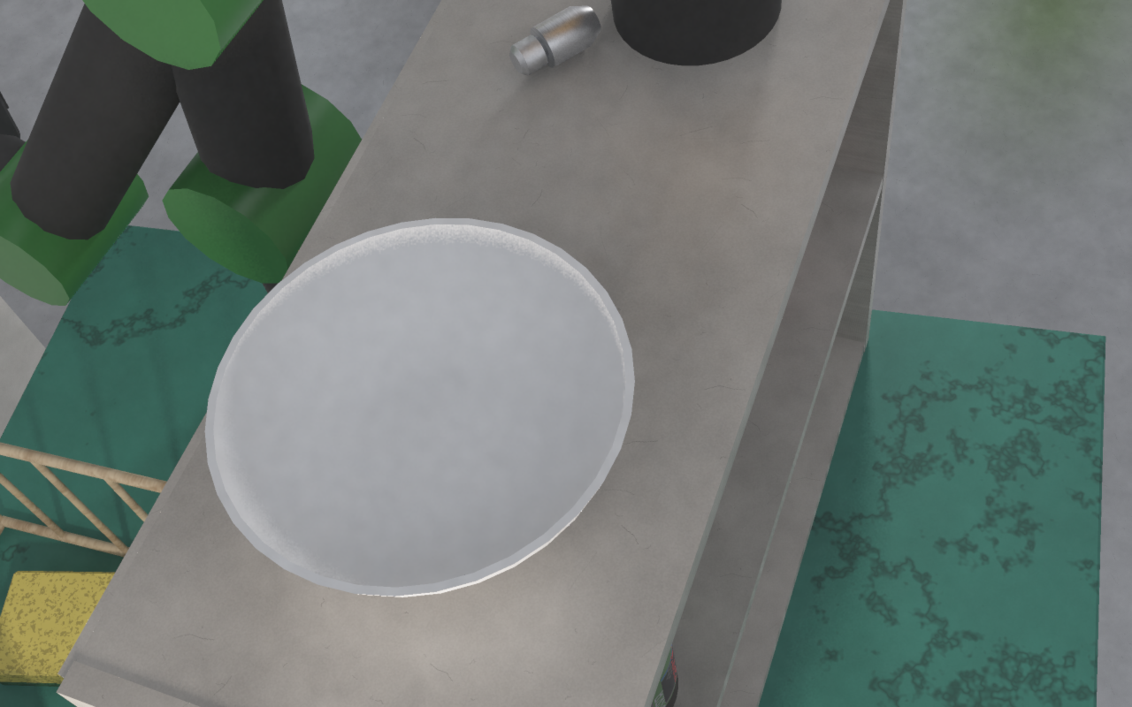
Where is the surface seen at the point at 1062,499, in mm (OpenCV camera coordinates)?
(314, 93, 827)

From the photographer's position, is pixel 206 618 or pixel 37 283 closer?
pixel 206 618

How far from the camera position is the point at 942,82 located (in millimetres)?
2041

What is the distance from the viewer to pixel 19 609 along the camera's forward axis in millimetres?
856

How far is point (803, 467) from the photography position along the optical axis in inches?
33.45

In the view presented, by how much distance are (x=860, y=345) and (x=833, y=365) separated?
0.082 ft

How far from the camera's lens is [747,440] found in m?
0.67

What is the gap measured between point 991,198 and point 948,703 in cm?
128.4

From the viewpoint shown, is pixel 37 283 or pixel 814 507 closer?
pixel 814 507

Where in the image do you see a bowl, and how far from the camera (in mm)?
(420, 407), 489 mm

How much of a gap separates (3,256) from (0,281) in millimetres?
1308

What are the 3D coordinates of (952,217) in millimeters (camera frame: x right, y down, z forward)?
(562, -197, 1901)

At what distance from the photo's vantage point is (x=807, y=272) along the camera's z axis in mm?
717

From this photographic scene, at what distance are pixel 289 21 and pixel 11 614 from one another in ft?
5.42

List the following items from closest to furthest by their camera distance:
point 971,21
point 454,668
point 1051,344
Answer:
point 454,668, point 1051,344, point 971,21

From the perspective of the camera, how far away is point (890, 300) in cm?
184.0

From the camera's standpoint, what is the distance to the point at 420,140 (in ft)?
1.86

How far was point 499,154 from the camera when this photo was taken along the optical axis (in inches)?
21.93
